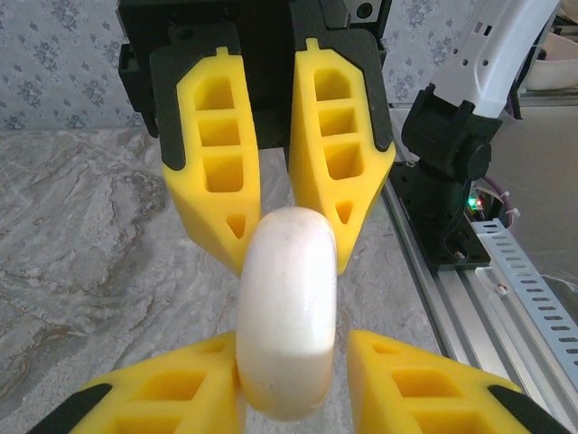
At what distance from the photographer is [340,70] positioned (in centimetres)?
10.5

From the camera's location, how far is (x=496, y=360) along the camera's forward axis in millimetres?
311

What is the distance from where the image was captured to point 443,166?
361mm

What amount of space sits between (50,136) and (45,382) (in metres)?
0.450

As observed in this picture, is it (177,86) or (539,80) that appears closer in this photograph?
(177,86)

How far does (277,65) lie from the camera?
13.1 centimetres

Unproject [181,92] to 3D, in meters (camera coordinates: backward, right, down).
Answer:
(-0.098, -0.031, -0.035)

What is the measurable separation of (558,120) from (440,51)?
0.257 meters

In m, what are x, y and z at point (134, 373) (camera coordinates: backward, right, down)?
(-0.067, -0.030, 0.030)

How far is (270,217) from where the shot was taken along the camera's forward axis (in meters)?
0.079

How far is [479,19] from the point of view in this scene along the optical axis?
1.024ft

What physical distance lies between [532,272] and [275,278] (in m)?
0.417

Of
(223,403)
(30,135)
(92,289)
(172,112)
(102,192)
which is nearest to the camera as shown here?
(223,403)

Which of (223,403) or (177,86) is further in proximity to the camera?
(177,86)

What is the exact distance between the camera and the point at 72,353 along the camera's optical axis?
0.311 m

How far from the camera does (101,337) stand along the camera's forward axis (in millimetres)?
323

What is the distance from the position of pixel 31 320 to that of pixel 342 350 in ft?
0.972

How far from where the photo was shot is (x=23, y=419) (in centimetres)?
27.2

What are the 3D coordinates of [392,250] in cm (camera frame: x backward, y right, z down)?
(-40.7, 11.4, 3.8)

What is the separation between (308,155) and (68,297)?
35.9cm

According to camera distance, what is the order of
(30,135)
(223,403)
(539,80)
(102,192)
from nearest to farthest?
(223,403) < (102,192) < (30,135) < (539,80)

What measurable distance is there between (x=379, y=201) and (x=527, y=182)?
0.231 metres
